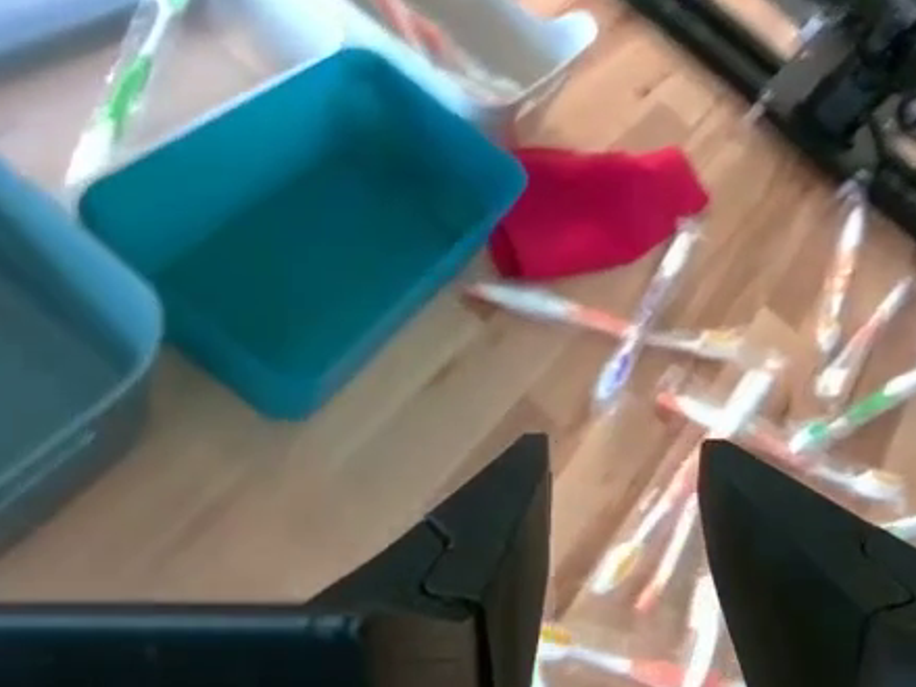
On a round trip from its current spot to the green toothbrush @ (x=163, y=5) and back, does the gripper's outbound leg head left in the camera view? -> Yes
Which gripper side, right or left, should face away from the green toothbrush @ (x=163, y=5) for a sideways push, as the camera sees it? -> Right
